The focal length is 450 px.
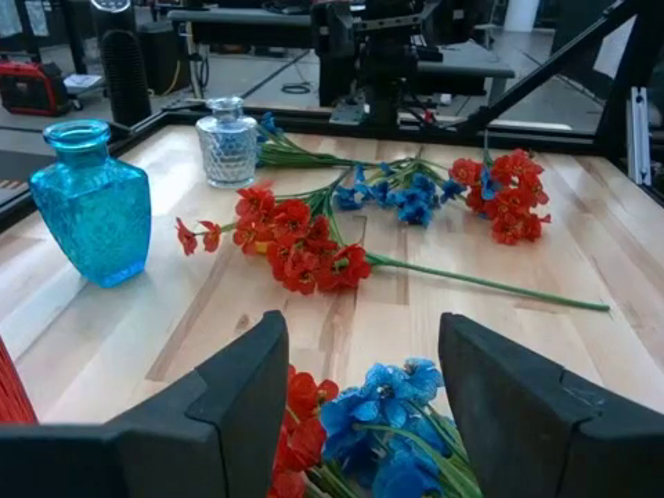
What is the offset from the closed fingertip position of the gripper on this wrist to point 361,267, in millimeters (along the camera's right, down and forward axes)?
(16, -4, 269)

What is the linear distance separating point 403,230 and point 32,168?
9.937 ft

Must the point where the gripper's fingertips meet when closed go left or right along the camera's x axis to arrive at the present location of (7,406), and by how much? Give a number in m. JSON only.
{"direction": "left", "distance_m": 0.160}

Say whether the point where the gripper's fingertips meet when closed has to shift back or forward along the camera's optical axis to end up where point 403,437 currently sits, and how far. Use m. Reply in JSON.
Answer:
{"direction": "forward", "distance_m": 0.104}

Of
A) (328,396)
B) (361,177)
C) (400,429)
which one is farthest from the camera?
(361,177)

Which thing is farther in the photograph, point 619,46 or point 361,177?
point 619,46

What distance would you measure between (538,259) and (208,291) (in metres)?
0.32

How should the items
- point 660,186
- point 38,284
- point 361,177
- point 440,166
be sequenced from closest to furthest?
1. point 38,284
2. point 361,177
3. point 440,166
4. point 660,186

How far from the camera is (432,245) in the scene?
1.486 ft

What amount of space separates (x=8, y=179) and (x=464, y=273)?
3.02 metres

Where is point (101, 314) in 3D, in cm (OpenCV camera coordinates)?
(-18.0, 5.1, 34.4)

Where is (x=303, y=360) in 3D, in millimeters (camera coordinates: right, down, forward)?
(-20, 78, 312)

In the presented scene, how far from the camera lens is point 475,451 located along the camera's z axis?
0.09 metres

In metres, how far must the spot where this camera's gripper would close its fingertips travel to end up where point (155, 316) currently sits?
0.28

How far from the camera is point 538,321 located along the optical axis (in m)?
0.36

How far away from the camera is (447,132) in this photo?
0.73 metres

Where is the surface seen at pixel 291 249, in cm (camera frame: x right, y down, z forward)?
(-3.4, 0.1, 37.4)

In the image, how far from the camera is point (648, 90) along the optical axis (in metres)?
0.68

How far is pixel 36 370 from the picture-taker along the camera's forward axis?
0.29 meters

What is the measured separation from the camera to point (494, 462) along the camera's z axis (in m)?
0.08

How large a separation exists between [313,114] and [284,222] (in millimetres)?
456

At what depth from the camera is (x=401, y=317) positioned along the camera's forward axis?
356 mm

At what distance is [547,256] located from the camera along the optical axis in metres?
0.44

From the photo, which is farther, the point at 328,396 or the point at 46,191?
the point at 46,191

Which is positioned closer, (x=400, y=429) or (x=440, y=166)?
(x=400, y=429)

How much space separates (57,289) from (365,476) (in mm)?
301

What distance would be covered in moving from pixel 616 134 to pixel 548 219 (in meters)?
0.33
